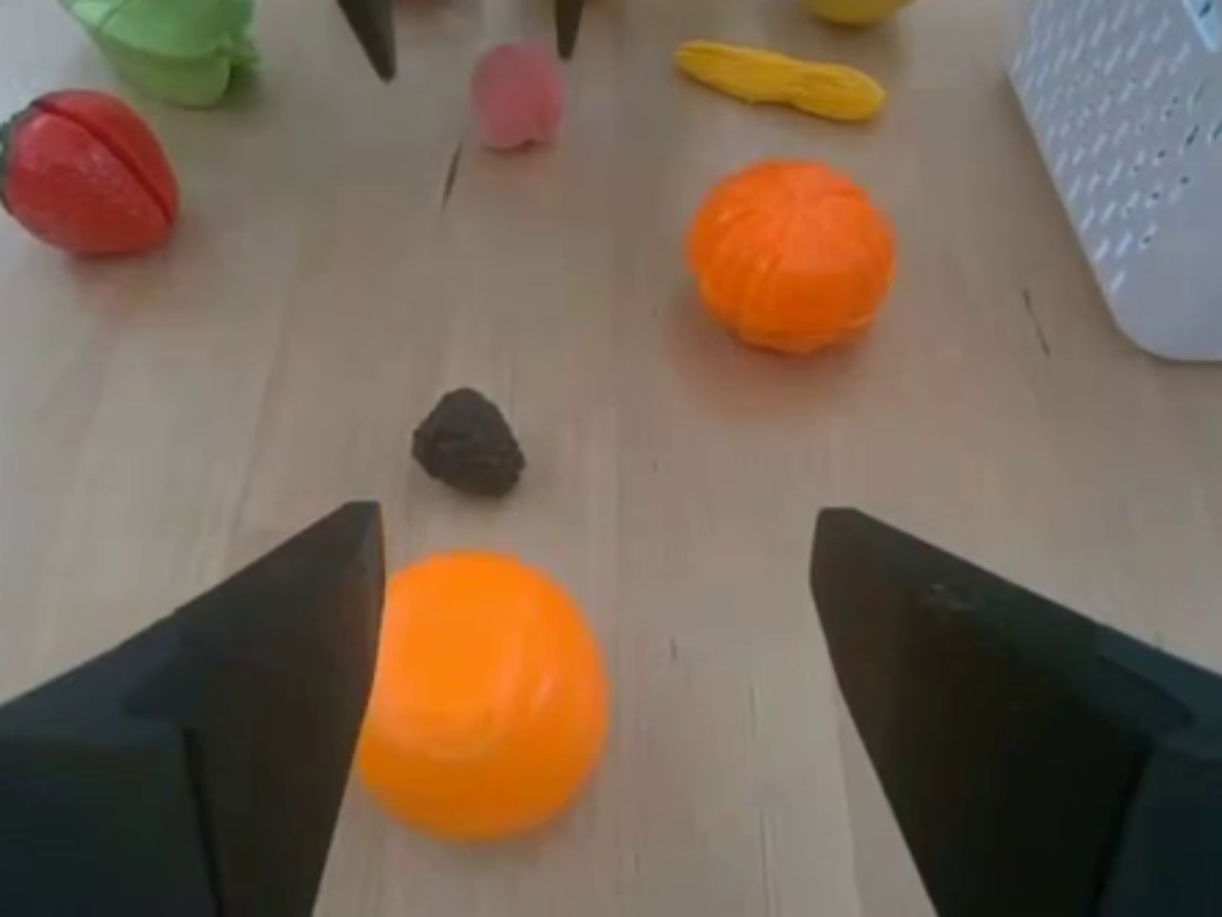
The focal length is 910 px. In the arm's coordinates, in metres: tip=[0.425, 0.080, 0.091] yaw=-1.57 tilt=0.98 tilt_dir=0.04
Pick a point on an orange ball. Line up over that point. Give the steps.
Orange ball: at (491, 693)
Spot straight below the gripper: (599, 715)
Offset right in the picture: about -0.018 m
Offset up in the picture: about 0.001 m
Picture right, in the arm's axes = (cos(yaw), sin(yaw)) = (cos(-1.57), sin(-1.57)) = (0.001, -1.000)
Picture up, in the arm's axes = (-sin(yaw), cos(yaw)) = (1.000, 0.001)
Move = offset right * picture right + offset up * picture up = -0.018 * (0.001, -1.000) + 0.001 * (1.000, 0.001) = (0.001, 0.018) m
New position = tip + move = (0.425, 0.080) + (0.001, 0.018) = (0.426, 0.098) m
Distance to move = sqrt(0.001^2 + 0.018^2) = 0.018 m
Lined up to begin with (within 0.02 m)? 0.018 < 0.02, so yes
